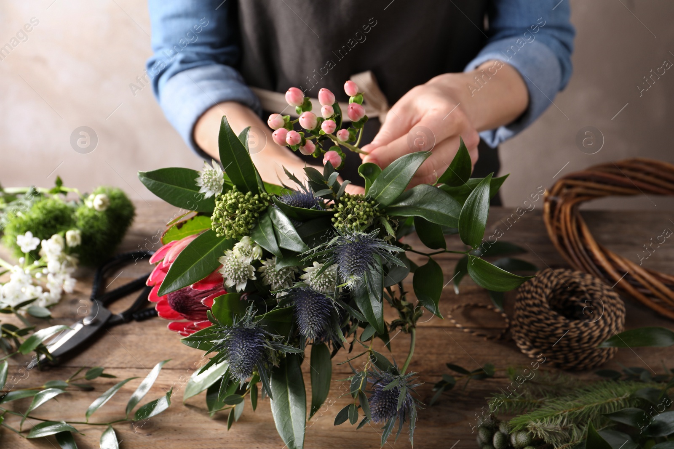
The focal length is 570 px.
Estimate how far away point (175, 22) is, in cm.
68.0
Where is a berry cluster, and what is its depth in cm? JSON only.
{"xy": [322, 124], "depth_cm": 39.3}
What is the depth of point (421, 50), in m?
0.713
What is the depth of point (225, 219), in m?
0.382
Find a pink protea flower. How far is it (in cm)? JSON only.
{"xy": [186, 297], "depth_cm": 40.8}
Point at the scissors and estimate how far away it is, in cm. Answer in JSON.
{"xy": [101, 311], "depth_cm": 56.4}
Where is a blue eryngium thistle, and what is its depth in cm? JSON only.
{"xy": [312, 313], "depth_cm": 37.5}
